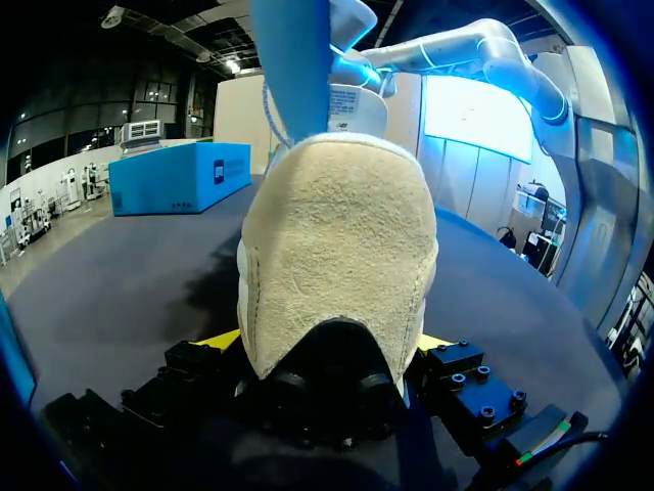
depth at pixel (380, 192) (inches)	3
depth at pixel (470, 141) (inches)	54
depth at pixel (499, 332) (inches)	5
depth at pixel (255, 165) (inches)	92
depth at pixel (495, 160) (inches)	71
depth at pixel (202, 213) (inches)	15
